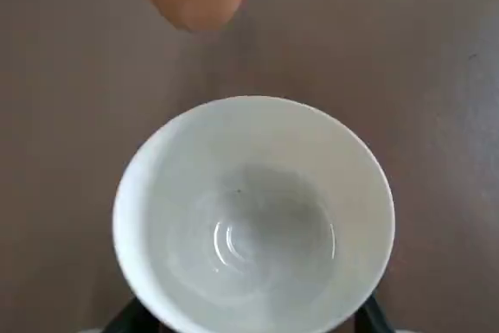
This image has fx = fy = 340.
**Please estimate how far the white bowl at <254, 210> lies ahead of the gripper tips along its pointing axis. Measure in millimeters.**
38 mm

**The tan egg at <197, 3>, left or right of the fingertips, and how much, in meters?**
Left 0.023 m

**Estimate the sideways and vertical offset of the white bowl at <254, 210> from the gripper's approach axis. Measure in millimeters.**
Left 5 mm and up 33 mm

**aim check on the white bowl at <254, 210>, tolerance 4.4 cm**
Yes

